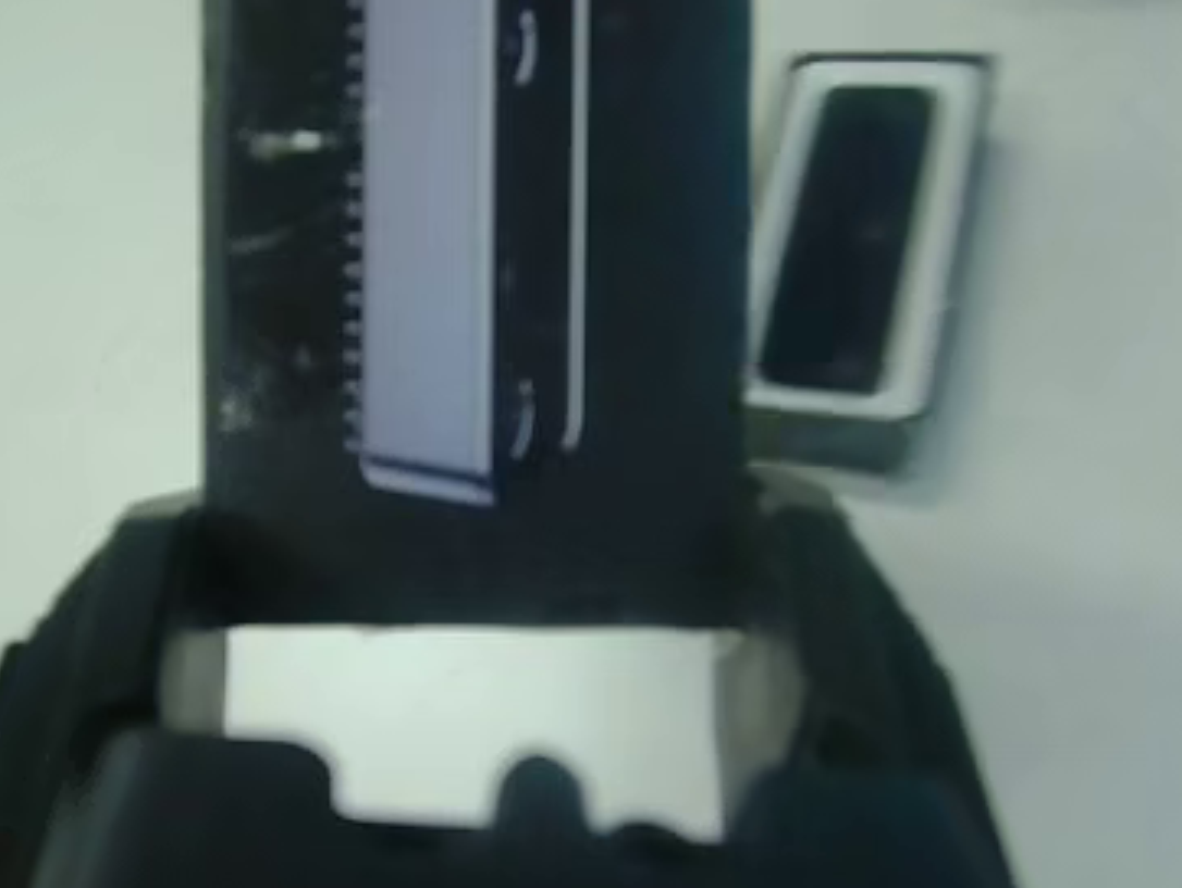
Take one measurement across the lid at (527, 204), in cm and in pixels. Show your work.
Actual size ≈ 5.5 cm
Edges: (205, 200), (744, 207)
Size in the image = √((744 - 205)² + (207 - 200)²) = 539 px
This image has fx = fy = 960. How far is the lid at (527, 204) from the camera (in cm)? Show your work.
Distance = focal length · actual size / size in the image = 960 · 5.5 / 539 = 9.8 cm
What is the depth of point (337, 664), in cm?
24.0
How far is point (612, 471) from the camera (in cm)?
10.0
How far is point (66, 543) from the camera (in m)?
0.278
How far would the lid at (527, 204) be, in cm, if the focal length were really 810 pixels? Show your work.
Distance = focal length · actual size / size in the image = 810 · 5.5 / 539 = 8.3 cm
